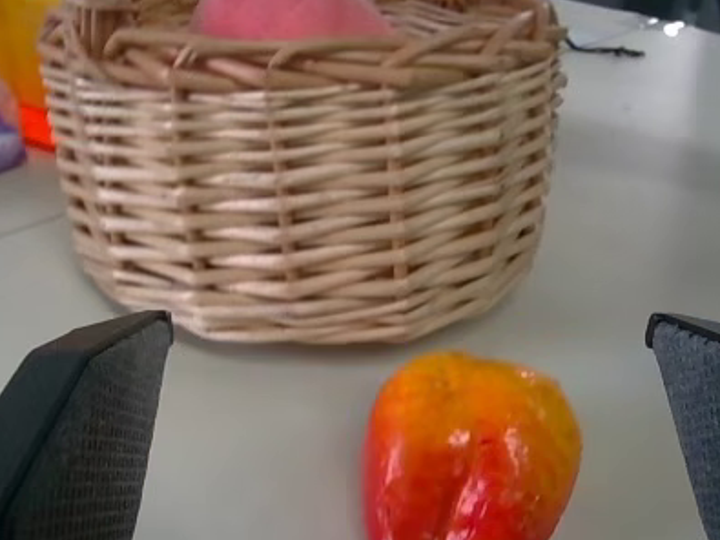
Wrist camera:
Say the depth of the spot at pixel [657, 349].
1. 49 millimetres
2. 476 millimetres
3. 222 millimetres
4. 104 millimetres

4

Is the spot at pixel [529, 440] further away from the camera than the spot at pixel [64, 20]?
1. Yes
2. No

2

Which one is closer to the lens, the spot at pixel [480, 529] or the spot at pixel [307, 446], in this image?
1. the spot at pixel [480, 529]
2. the spot at pixel [307, 446]

1

